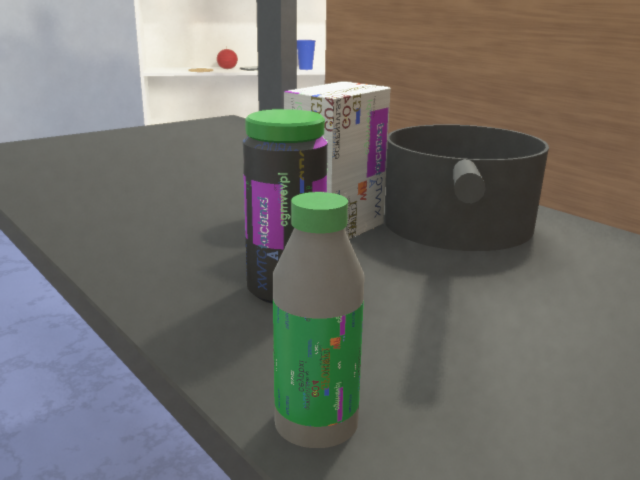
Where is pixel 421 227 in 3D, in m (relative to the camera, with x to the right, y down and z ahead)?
(0.104, -0.013, 0.664)

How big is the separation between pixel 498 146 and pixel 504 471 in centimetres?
48.1

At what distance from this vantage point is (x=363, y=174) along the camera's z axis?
670mm

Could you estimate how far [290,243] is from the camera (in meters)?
0.348

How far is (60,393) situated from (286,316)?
141.4 centimetres

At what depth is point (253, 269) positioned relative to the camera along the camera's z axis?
1.751 feet

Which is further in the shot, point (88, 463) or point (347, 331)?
point (88, 463)

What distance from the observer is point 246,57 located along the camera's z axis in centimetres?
250.6

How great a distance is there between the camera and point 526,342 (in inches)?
19.20

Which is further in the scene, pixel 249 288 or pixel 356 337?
pixel 249 288

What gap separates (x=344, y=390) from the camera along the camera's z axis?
36.4 centimetres

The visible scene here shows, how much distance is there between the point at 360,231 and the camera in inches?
27.25

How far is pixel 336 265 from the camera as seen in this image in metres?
0.340

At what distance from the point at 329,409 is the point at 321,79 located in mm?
2341

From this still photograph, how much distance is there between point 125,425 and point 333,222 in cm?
129.1

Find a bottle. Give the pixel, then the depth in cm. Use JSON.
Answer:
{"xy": [317, 326], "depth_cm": 34.4}

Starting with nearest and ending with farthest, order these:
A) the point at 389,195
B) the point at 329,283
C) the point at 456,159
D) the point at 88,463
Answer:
the point at 329,283
the point at 456,159
the point at 389,195
the point at 88,463

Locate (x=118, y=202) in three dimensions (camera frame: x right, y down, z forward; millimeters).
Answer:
(-244, -45, 783)

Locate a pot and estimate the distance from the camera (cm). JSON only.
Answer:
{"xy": [433, 198], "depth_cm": 64.5}
